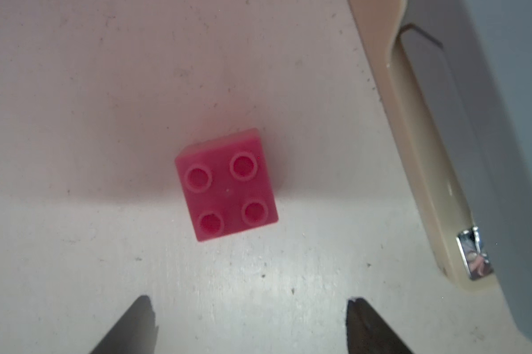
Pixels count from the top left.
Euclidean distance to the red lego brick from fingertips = 4.5 centimeters.
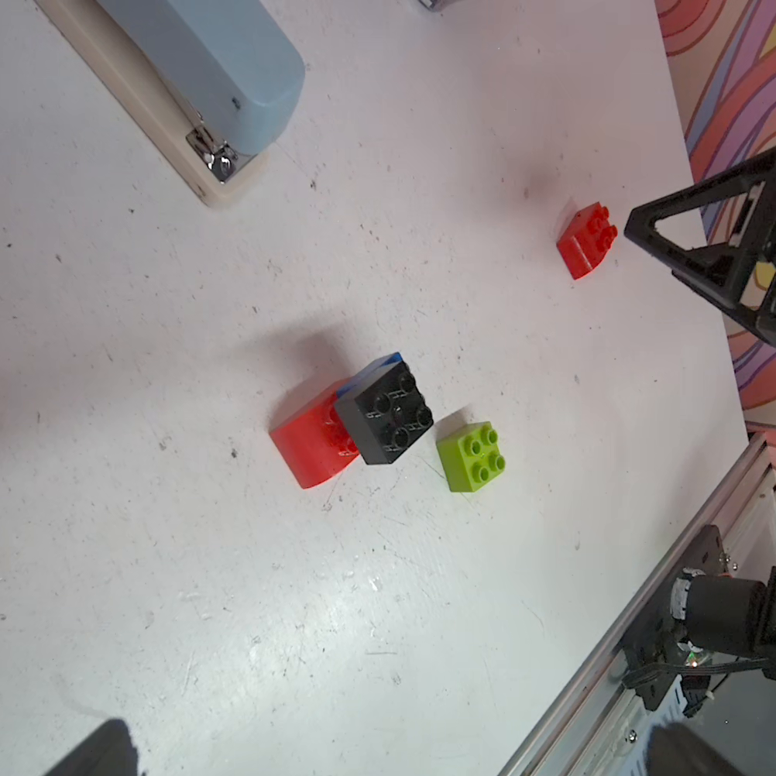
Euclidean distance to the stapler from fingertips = 21.1 centimeters.
